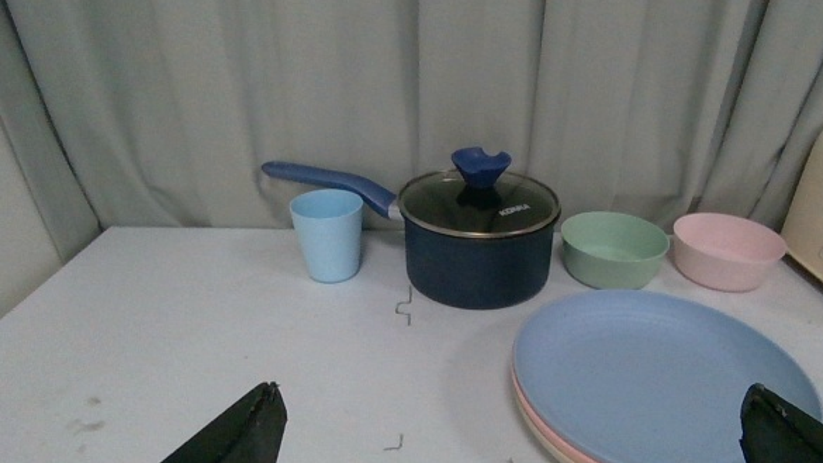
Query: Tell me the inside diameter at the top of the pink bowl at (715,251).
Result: 11.6 cm
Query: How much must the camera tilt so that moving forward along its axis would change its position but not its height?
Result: 26 deg
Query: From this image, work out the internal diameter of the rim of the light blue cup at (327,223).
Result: 6.9 cm
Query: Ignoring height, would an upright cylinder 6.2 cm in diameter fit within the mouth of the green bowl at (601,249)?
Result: yes
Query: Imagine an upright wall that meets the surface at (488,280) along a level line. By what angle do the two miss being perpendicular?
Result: 83 deg
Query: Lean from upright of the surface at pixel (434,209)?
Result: 83 deg
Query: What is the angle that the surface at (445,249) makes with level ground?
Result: 82 deg
